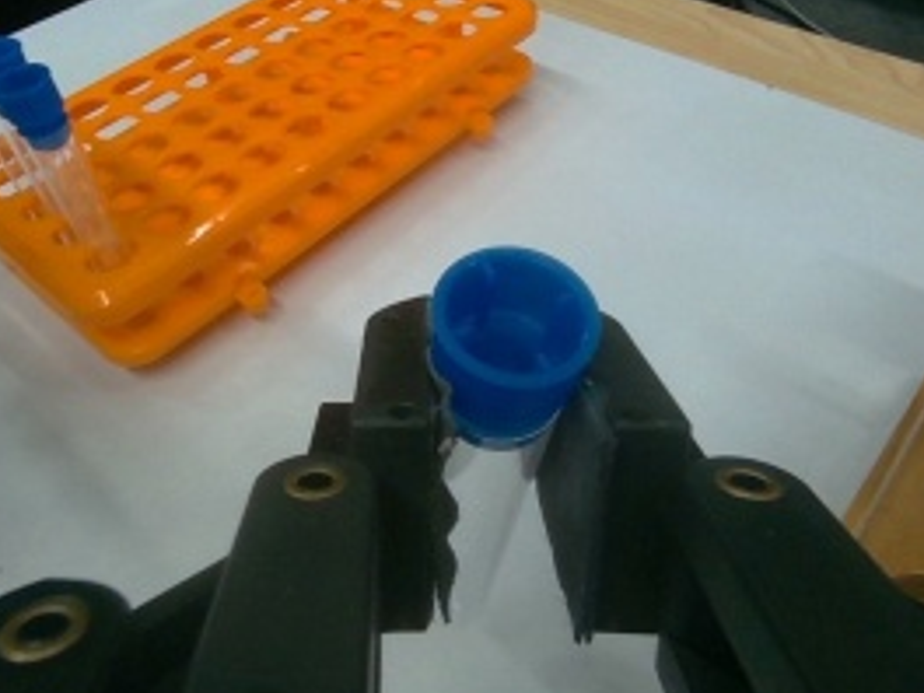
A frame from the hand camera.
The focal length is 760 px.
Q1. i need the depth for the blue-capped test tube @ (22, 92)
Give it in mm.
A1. 201

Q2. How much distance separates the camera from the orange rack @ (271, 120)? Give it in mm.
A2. 299

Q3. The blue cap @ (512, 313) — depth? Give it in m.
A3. 0.087

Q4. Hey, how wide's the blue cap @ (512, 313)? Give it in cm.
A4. 1.8

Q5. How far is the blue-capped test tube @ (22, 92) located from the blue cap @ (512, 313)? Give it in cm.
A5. 17.2

